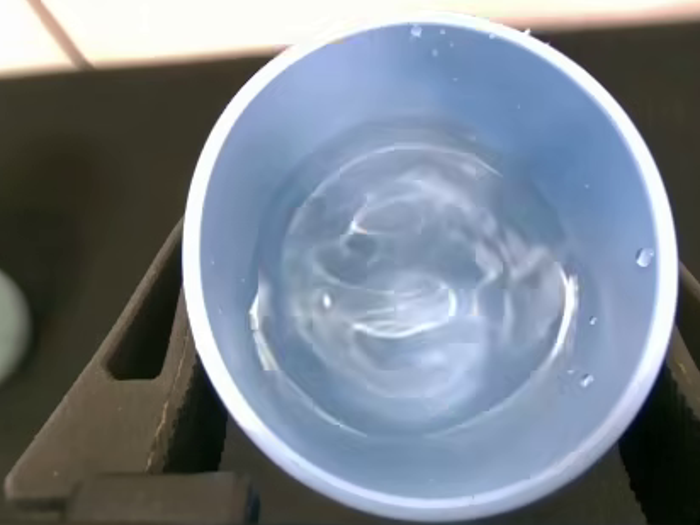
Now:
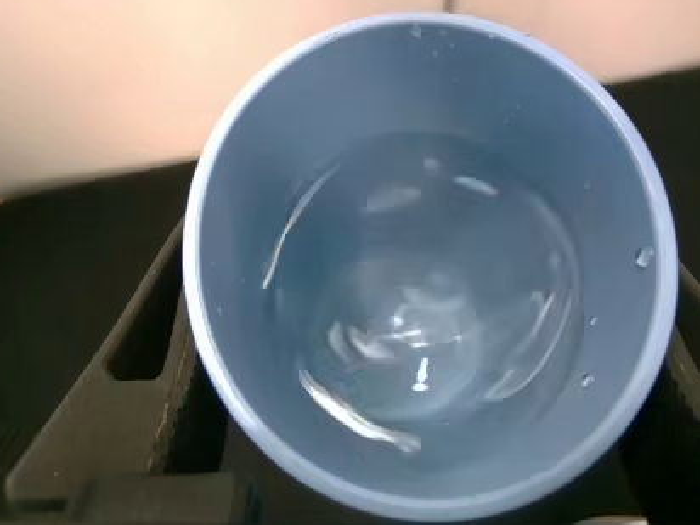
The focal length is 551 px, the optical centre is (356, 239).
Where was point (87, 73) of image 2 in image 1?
out of view
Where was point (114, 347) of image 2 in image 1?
on the gripper
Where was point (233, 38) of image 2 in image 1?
out of view
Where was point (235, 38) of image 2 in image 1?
out of view
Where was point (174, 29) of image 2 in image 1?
out of view
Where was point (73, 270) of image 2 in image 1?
out of view
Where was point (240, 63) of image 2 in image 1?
out of view
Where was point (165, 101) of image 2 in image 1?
out of view
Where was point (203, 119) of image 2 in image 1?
out of view
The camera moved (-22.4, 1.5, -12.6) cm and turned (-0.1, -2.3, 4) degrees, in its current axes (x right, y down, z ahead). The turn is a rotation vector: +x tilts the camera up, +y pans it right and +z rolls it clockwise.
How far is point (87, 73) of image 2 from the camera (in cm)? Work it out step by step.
Match in image 1: out of view, so can't triangulate
Estimated depth ≈ 36.3 cm
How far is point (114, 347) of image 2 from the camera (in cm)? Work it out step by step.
Match in image 1: it moves with the camera, so can't triangulate
Estimated depth ≈ 8.2 cm
